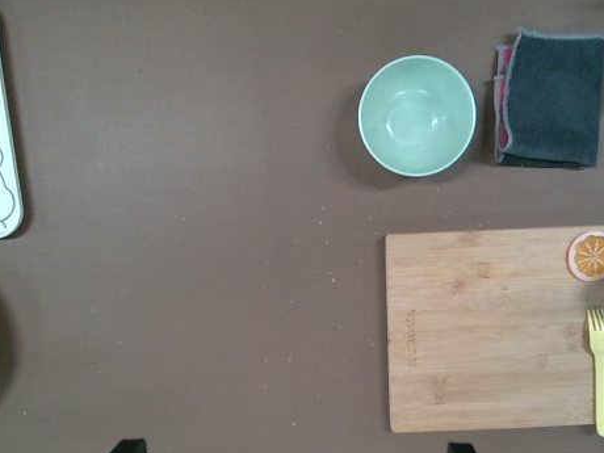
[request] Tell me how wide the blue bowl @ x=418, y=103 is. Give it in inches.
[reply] 4.7 in
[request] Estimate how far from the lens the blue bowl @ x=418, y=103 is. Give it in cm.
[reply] 54.6 cm
